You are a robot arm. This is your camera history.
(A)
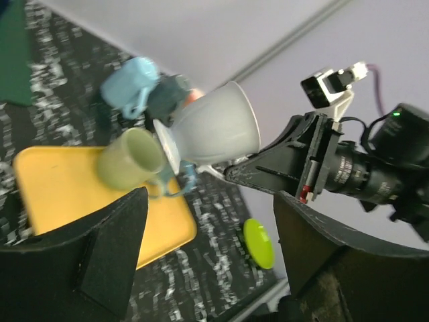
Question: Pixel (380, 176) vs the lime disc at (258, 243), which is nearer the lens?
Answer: pixel (380, 176)

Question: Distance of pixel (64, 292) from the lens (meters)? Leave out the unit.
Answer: 0.065

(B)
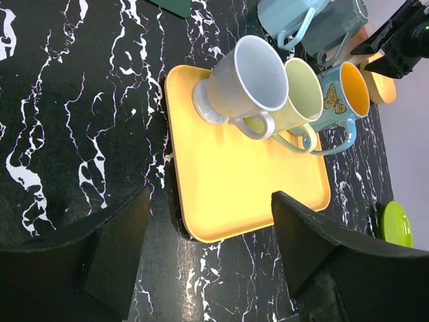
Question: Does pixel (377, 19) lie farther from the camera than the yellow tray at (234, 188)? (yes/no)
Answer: Yes

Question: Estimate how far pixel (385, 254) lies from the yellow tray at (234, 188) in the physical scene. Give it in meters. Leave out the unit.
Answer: 0.292

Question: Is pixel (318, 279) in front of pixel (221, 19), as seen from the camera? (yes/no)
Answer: Yes

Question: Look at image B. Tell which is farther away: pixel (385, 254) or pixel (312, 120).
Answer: pixel (312, 120)

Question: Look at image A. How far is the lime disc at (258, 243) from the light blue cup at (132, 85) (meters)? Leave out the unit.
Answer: 0.563

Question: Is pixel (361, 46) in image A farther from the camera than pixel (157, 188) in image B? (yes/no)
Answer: Yes

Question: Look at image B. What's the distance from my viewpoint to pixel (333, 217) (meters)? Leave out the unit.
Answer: 0.490

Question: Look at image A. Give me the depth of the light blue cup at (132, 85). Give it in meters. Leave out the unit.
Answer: 0.538

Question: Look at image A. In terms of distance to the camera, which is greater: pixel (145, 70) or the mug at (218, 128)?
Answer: pixel (145, 70)

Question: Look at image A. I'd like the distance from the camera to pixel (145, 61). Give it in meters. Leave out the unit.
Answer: 0.549

